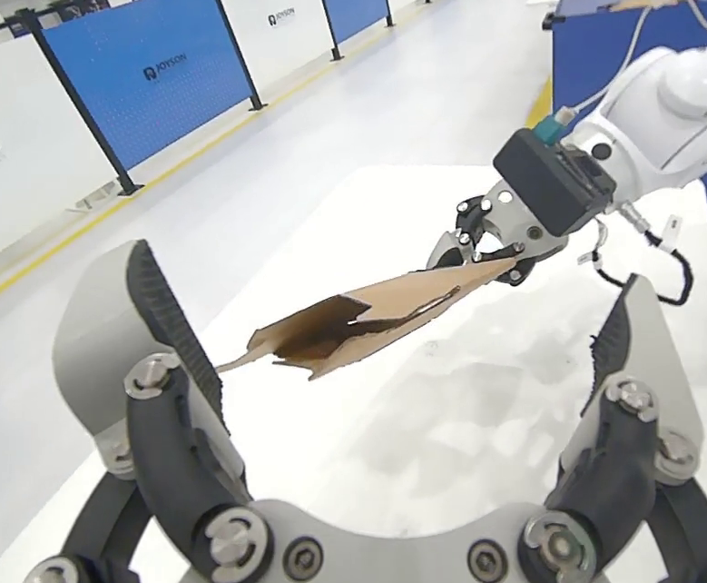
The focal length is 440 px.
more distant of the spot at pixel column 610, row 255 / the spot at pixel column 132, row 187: the spot at pixel column 132, row 187
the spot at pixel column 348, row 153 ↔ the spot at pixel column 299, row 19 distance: 2.23 meters
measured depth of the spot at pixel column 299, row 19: 3.94 meters
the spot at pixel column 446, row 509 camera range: 0.36 meters
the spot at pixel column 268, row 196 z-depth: 2.44 meters
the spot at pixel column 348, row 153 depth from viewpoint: 2.60 meters
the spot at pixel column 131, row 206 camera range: 2.81 meters
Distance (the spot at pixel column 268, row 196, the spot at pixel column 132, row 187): 1.15 meters
